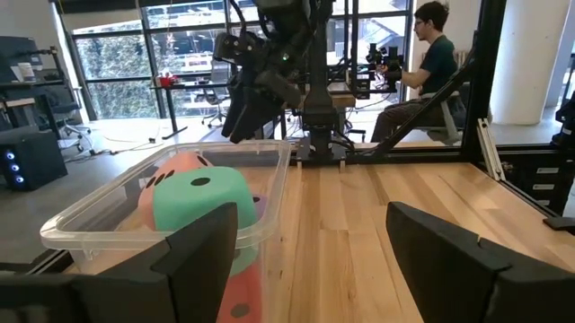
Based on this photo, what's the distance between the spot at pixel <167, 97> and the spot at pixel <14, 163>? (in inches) 77.7 in.
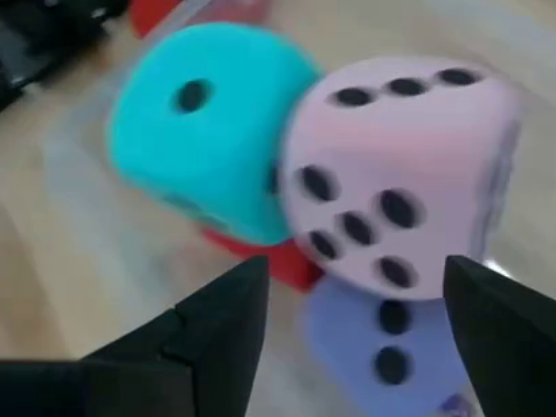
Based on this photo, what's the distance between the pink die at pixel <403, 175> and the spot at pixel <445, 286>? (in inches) 1.9 in.
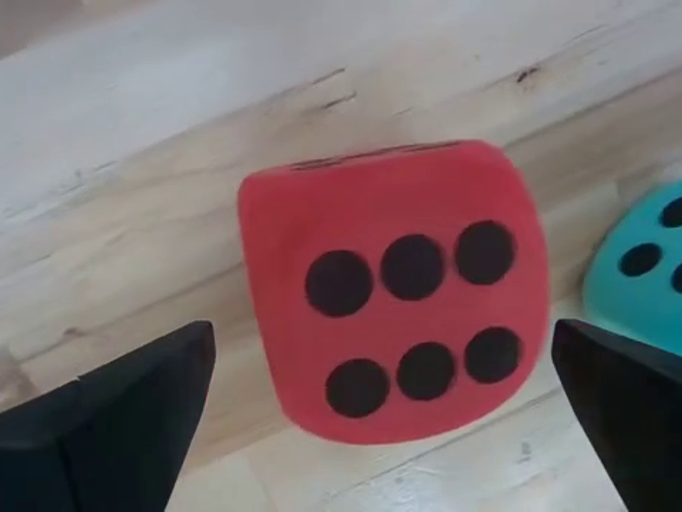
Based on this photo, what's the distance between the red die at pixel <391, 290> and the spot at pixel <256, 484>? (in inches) 5.7 in.
